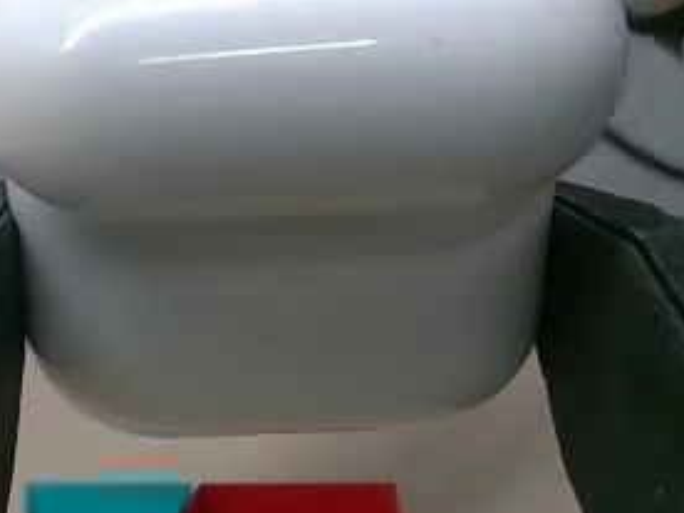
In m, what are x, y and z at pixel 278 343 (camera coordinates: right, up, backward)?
(-0.006, -0.008, -0.091)

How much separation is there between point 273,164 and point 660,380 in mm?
32

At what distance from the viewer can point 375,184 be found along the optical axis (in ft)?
0.246

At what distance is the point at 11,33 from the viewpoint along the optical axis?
6.8 cm

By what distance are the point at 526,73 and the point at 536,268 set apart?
0.026m

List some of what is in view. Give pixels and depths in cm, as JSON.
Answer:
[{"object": "case", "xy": [293, 182], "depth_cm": 7.4}]

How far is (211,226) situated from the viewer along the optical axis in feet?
0.271

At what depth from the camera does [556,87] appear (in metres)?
0.072

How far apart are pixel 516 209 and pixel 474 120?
1.6cm

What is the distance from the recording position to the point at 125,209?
0.241ft

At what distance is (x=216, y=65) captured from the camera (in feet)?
0.226

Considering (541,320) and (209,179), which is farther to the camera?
(541,320)

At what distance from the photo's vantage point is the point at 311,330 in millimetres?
90

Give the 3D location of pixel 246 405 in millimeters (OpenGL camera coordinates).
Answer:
(-9, -14, -94)

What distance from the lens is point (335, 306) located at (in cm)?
8.9

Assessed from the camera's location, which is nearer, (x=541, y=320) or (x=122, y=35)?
(x=122, y=35)

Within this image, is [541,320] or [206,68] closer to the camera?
[206,68]
